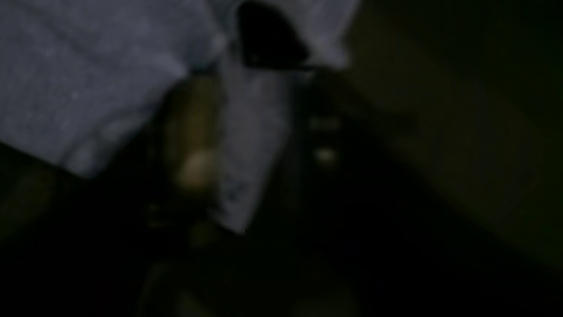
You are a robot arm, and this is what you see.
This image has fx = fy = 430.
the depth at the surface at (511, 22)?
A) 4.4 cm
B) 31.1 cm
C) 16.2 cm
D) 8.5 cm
B)

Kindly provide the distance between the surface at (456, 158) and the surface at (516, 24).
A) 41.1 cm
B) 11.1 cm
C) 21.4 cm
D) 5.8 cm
B)

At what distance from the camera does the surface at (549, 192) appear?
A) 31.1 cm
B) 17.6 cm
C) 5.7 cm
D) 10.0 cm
A)

